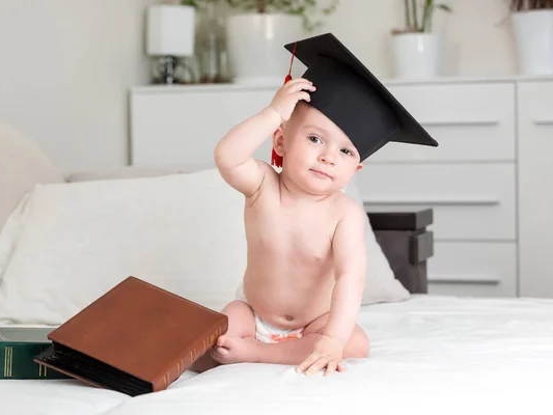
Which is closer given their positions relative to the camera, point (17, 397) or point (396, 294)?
point (17, 397)

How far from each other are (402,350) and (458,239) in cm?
187

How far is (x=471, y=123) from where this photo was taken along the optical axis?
3.16 metres

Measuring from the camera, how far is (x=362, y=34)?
363 centimetres

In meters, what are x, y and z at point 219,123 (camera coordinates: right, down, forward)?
(-0.21, -0.31, 3.30)

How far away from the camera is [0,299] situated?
5.62ft

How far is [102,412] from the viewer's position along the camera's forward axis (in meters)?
1.08

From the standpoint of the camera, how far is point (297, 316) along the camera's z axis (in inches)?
55.0

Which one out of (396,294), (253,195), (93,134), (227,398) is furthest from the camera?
(93,134)

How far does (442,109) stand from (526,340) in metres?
1.85

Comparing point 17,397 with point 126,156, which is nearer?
point 17,397

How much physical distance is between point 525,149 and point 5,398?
2403 millimetres

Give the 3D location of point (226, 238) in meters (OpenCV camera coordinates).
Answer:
(-0.10, 0.06, 1.83)

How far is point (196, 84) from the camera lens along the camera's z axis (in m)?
3.44

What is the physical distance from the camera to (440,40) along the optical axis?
355 centimetres

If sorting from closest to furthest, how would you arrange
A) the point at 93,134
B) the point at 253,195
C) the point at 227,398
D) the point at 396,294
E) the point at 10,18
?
the point at 227,398
the point at 253,195
the point at 396,294
the point at 10,18
the point at 93,134

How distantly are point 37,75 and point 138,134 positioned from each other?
0.69m

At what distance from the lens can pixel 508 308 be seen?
1832mm

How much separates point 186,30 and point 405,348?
2.24 m

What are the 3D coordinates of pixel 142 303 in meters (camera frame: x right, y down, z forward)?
(-0.19, 0.13, 1.27)

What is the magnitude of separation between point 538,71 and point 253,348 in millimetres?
2245

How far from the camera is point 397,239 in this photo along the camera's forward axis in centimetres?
221
